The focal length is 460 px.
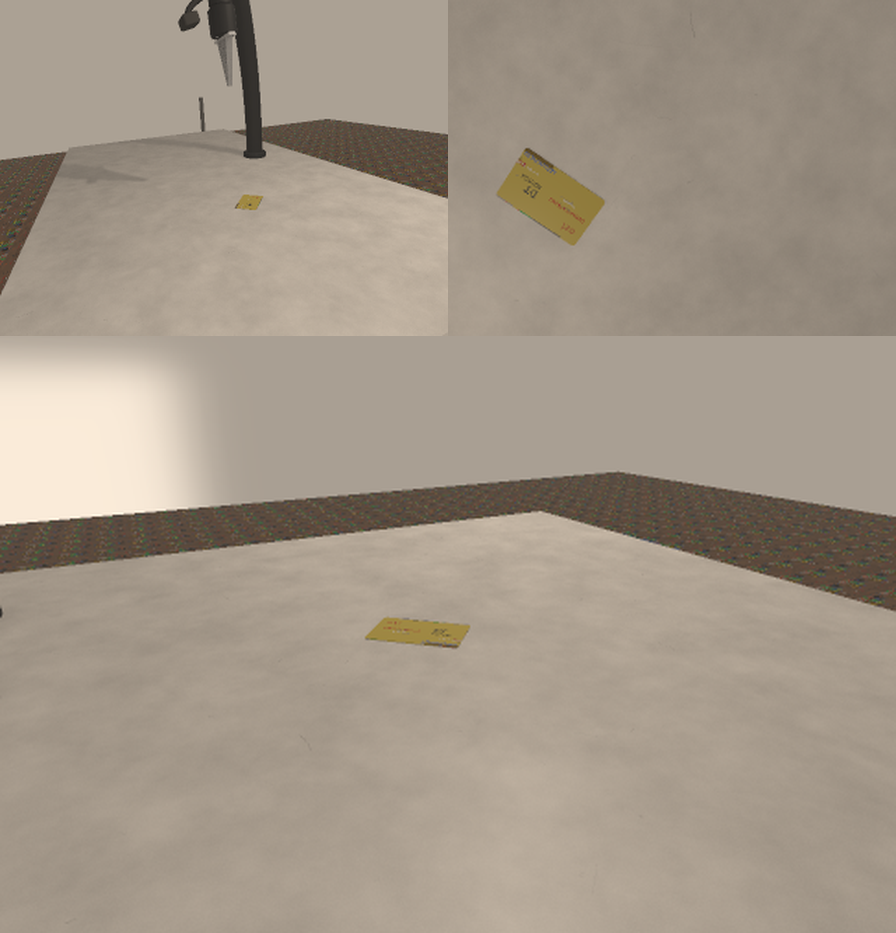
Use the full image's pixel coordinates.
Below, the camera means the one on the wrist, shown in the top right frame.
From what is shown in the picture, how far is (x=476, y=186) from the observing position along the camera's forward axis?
40.8 cm

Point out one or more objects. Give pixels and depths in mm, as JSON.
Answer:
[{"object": "card", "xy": [550, 196], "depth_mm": 414}]

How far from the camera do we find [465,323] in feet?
1.409

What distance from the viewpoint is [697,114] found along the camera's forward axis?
1.351ft

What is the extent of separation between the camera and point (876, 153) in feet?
1.407

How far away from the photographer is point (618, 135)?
410mm

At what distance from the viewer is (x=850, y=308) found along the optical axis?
1.488ft

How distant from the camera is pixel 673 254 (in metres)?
0.432
